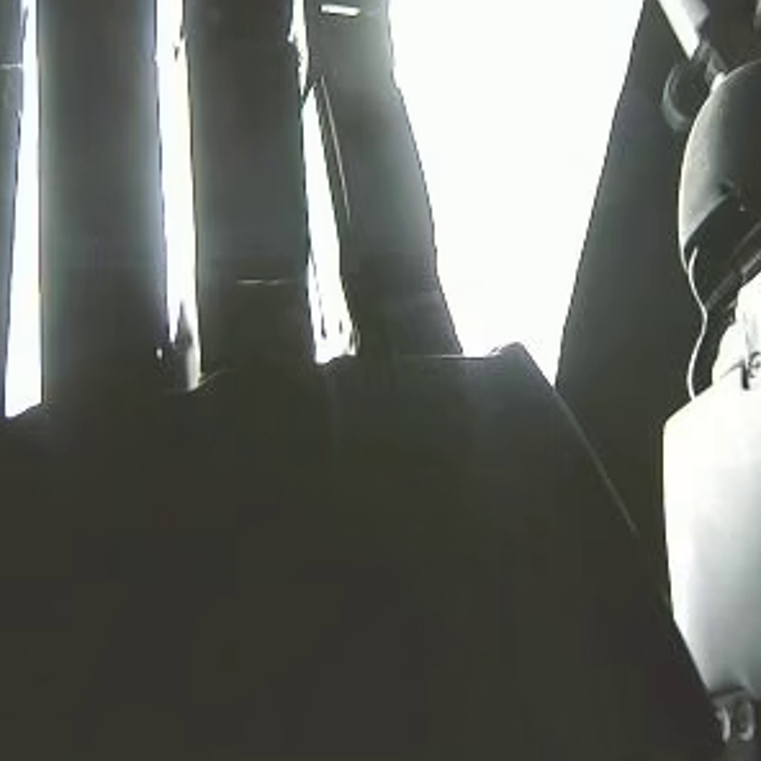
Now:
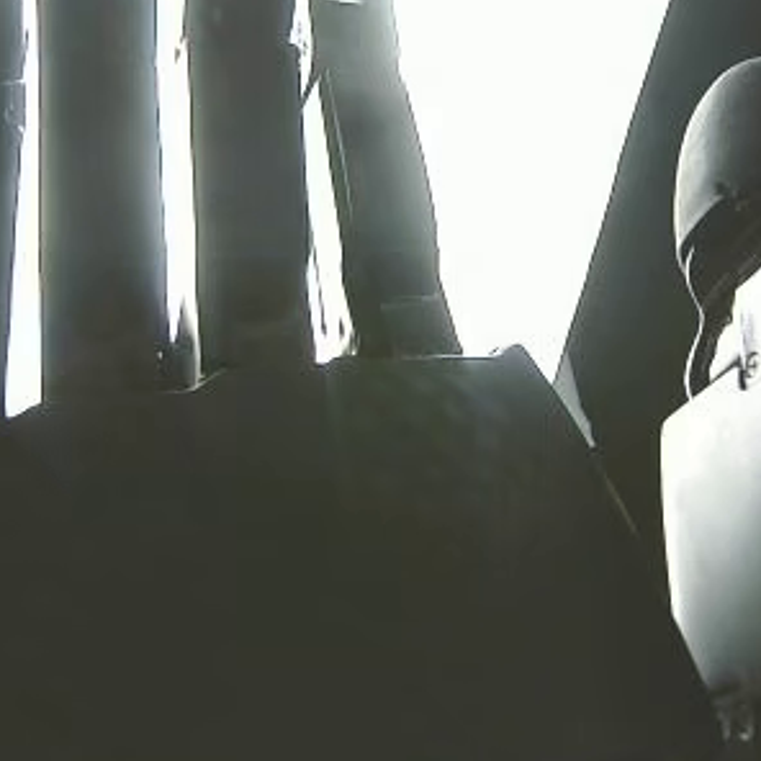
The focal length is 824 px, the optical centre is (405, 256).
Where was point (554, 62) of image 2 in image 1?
[475, 264]
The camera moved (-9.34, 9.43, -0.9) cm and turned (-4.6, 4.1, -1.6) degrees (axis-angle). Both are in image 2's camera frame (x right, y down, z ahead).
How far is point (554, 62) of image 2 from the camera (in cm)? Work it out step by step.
In image 1: (475, 264)
Lens distortion: small
Corrected for the turn = (475, 264) rotated by (4.6, -4.1, 1.6) degrees = (417, 199)
Parallax in x = 417 − 554 = -137 px
Pixels from centre = 417 − 405 = 12 px
Depth = (focal length × move right − pixels from centre × move ahead) ÷ parallax = (824 × (-9.34) − 12 × (-0.9)) ÷ (-137) = (-7696.16 − (-10.8)) ÷ (-137) = -7685.36 ÷ (-137) = 56.1 cm
